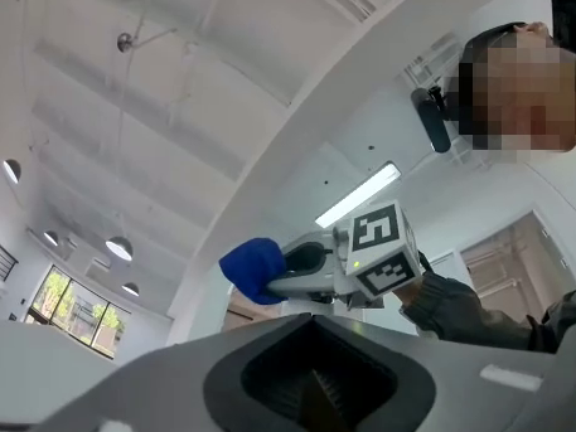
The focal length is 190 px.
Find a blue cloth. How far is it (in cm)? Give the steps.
Position in the image: (256, 261)
Endpoints: (235, 285), (283, 261)
Apparent span = sqrt((283 - 235)^2 + (285 - 261)^2) = 54 px
True span: about 7.2 cm
Depth = focal length * true span / apparent span = 190 * 7.2 / 54 = 25.3 cm
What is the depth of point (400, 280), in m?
0.197
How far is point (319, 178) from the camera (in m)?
2.849
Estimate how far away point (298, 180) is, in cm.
290.8
